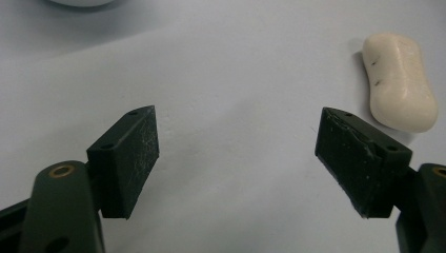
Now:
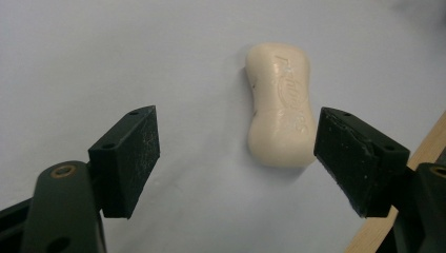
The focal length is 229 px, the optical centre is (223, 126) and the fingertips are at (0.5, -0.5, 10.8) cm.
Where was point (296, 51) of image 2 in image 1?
[411, 40]
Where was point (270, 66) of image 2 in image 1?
[394, 47]
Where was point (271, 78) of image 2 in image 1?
[396, 55]
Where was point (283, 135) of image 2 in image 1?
[412, 99]
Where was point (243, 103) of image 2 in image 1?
[359, 78]
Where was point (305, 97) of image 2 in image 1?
[423, 74]
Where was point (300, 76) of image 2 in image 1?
[418, 58]
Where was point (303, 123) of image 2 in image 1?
[426, 92]
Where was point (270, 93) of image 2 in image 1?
[396, 66]
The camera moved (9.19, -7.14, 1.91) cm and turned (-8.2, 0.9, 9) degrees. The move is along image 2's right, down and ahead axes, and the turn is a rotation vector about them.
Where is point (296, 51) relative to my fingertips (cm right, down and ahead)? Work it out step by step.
Same point in image 1: (411, 40)
Lens distortion: small
Without the rotation = (411, 40) rotated by (8.2, -0.9, -9) degrees = (400, -29)
Shift in x = 400 − 296 = 104 px
Pixels from centre = 400 − 223 = 177 px
Depth = (focal length × move right − pixels from centre × move ahead) / shift = (229 × 9.19 − 177 × 1.91) / 104 = (2104.51 − 338.07) / 104 = 1766.44 / 104 = 17.0 cm
Right of the camera = (x − centre x) × depth / focal length = (296 − 223) × 17.0 / 229 = 5.4 cm
Down from the camera = (y − centre y) × depth / focal length = (51 − 126) × 17.0 / 229 = -5.6 cm
Offset = (right, down, depth) − fingertips = (5.4, -5.6, 17.0) − (0.5, -0.5, 10.8) = (4.9, -5.1, 6.2) cm
Between the fingers? no
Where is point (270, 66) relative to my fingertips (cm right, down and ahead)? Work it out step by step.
Same point in image 1: (394, 47)
Lens distortion: small
Without the rotation = (394, 47) rotated by (8.2, -0.9, -9) degrees = (383, -18)
Shift in x = 383 − 270 = 113 px
Pixels from centre = 383 − 223 = 160 px
Depth = (focal length × move right − pixels from centre × move ahead) / shift = (229 × 9.19 − 160 × 1.91) / 113 = (2104.51 − 305.6) / 113 = 1798.91 / 113 = 15.9 cm
Right of the camera = (x − centre x) × depth / focal length = (270 − 223) × 15.9 / 229 = 3.3 cm
Down from the camera = (y − centre y) × depth / focal length = (66 − 126) × 15.9 / 229 = -4.2 cm
Offset = (right, down, depth) − fingertips = (3.3, -4.2, 15.9) − (0.5, -0.5, 10.8) = (2.8, -3.7, 5.1) cm
Between the fingers? no
